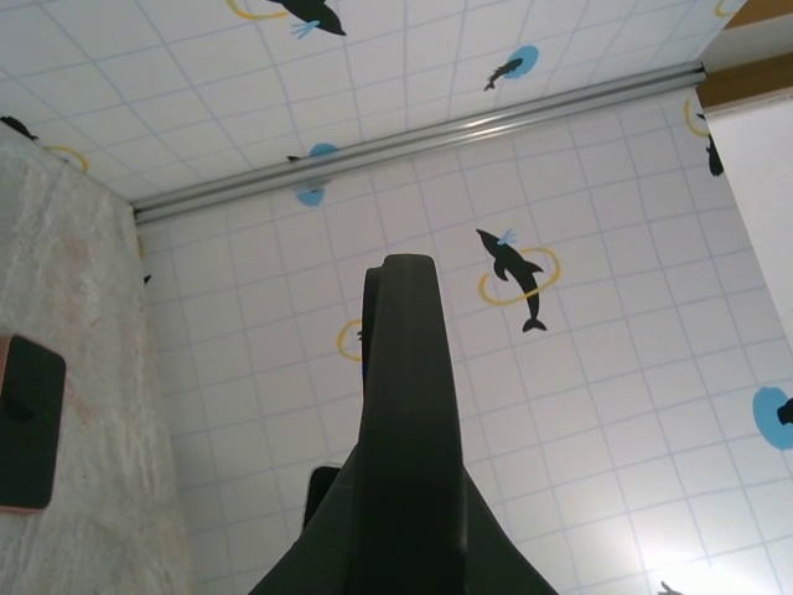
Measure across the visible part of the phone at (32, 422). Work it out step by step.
True size ≈ 15.0 cm
Edges: (32, 341), (32, 512)
Size in pixels = 512 − 341 = 171 px
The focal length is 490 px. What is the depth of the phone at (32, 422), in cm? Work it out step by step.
Depth = focal length × true size ÷ size in pixels = 490 × 15.0 ÷ 171 = 43.0 cm
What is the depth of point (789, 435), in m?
0.731
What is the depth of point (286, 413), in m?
0.749
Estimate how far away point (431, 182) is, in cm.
80.1
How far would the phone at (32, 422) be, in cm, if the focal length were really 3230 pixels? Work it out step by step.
Depth = focal length × true size ÷ size in pixels = 3230 × 15.0 ÷ 171 = 283.3 cm
